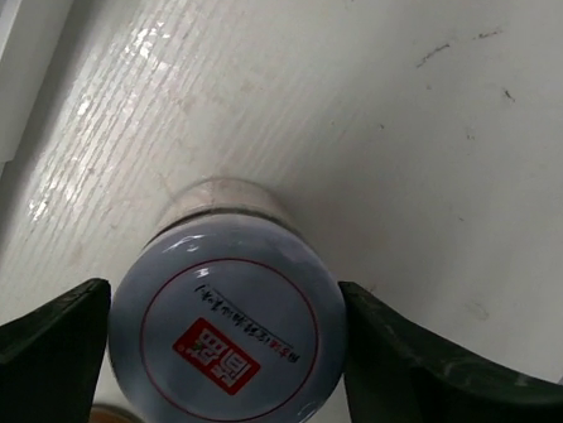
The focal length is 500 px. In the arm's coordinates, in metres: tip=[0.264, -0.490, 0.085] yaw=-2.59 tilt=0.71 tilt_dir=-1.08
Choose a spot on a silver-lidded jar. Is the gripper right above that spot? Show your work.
Silver-lidded jar: pixel (226, 345)
Spot straight below the gripper: (220, 291)
Gap right in the image ≈ 0.001 m
Gap up in the image ≈ -0.006 m
Image right, in the arm's axes = (cos(yaw), sin(yaw)) = (cos(-2.59), sin(-2.59)) = (-0.852, -0.524)
Image up, in the arm's axes = (-sin(yaw), cos(yaw)) = (0.524, -0.852)
Move = gap right × image right + gap up × image up = 0.001 × (-0.852, -0.524) + (-0.006) × (0.524, -0.852) = (-0.004, 0.005) m
Goal = tip + move = (0.264, -0.490) + (-0.004, 0.005) = (0.260, -0.485) m
Distance to move = √((-0.004)² + 0.005²) = 0.006 m
Lined up (within 0.02 m)? 0.006 < 0.02, so yes
